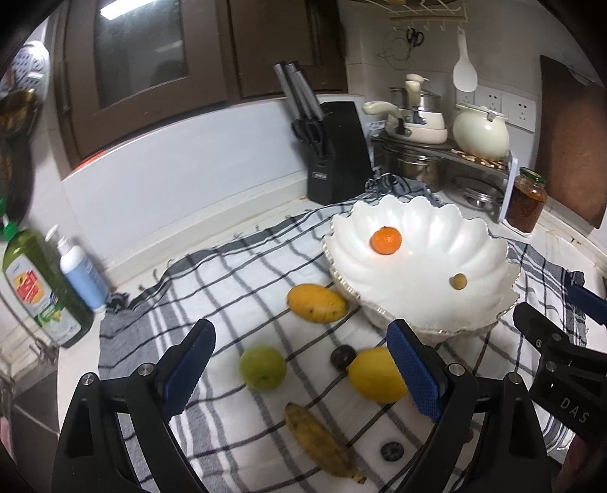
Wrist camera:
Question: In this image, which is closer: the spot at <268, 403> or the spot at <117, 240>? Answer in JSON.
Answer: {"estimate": "spot at <268, 403>"}

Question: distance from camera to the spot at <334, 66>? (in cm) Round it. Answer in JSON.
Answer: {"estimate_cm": 52}

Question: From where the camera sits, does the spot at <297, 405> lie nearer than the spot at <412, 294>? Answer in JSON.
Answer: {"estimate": true}

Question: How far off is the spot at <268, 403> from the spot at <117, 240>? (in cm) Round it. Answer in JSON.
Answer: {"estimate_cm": 41}

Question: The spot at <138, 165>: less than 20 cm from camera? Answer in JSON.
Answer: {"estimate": false}

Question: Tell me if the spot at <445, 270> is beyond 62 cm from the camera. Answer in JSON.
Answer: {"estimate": false}

